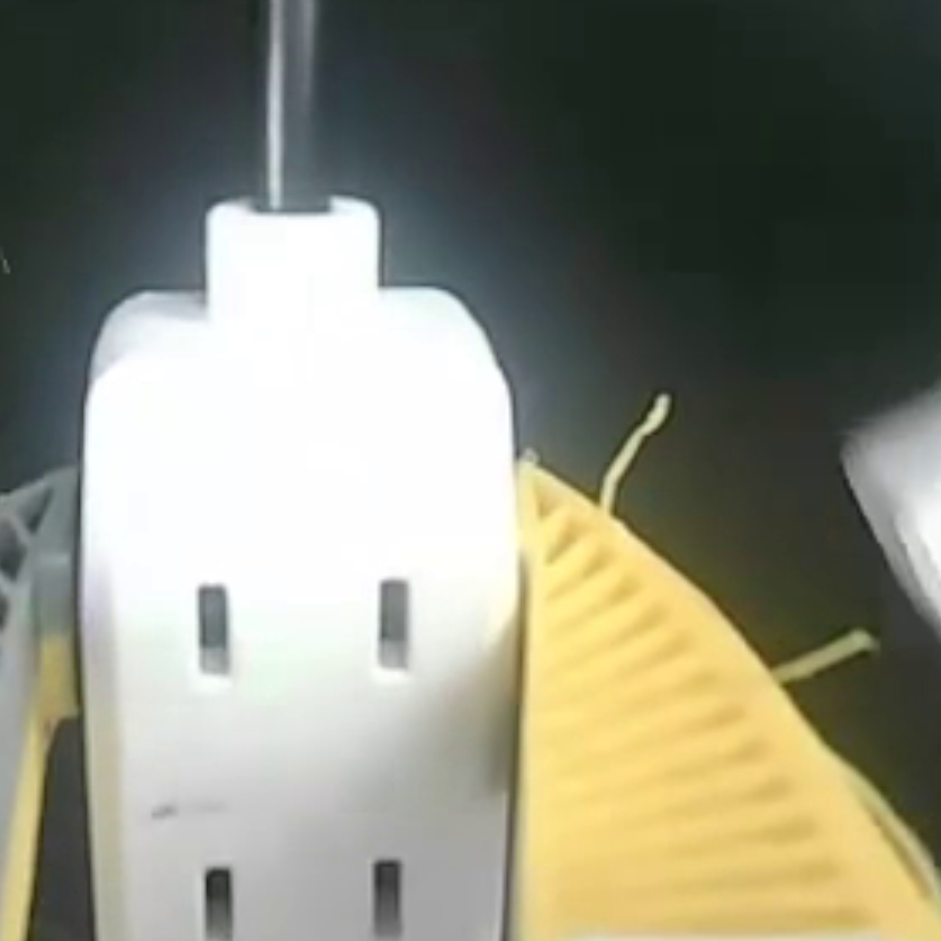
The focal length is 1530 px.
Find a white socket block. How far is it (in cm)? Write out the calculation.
Pixel: (298, 527)
Endpoints: (82, 598), (514, 598)
Span in the image = 514 - 82 = 432 px
Physical span ≈ 3.2 cm
Depth = focal length · physical span / span in the image = 1530 · 3.2 / 432 = 11.3 cm
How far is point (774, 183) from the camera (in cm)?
19.3
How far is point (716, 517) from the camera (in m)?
0.215
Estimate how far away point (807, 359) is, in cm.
20.4
